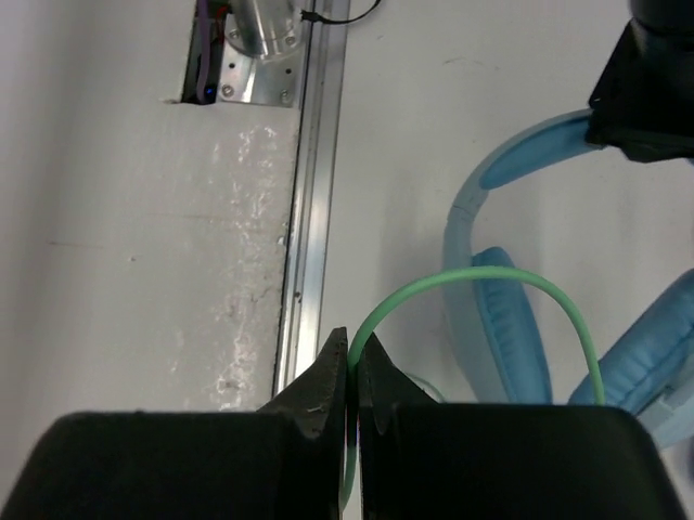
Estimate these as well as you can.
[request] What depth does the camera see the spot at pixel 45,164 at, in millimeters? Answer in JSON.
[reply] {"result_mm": 425}
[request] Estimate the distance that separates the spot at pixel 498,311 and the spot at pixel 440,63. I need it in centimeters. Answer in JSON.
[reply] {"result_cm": 32.2}
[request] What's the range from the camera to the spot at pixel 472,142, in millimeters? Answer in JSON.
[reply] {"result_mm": 454}
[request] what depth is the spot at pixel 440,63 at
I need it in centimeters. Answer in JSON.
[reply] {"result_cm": 46.5}
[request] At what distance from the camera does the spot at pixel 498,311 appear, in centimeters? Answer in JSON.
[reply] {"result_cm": 26.1}
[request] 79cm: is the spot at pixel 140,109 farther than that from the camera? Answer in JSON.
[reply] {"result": false}
